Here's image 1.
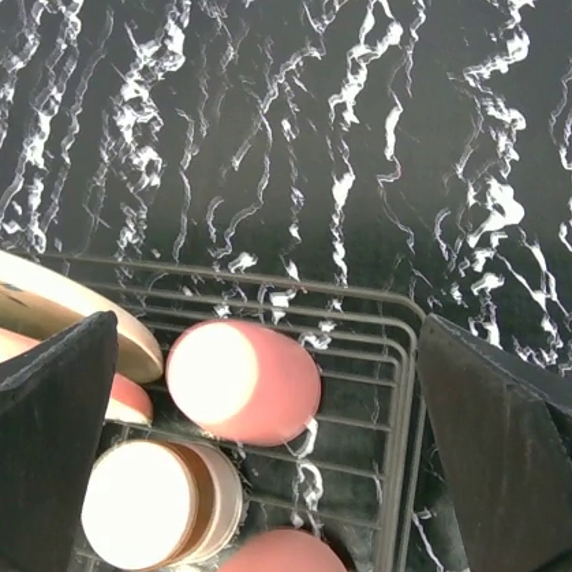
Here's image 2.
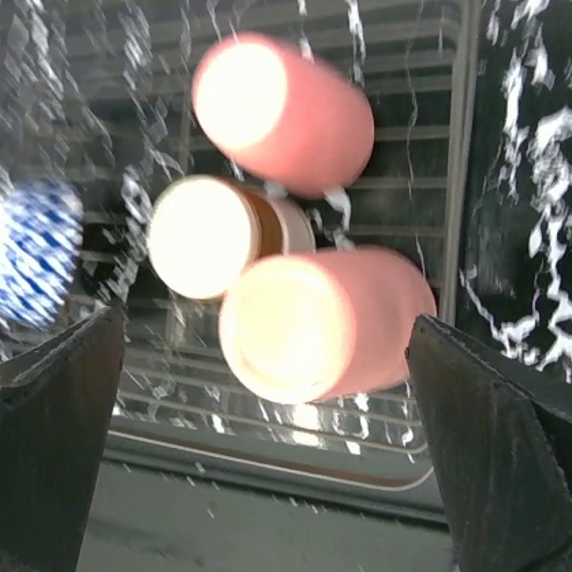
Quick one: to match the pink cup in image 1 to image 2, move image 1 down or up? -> Up.
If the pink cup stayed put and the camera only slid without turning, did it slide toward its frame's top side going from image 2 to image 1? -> Yes.
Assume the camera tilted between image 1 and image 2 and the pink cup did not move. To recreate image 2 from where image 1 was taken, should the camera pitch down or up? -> Down.
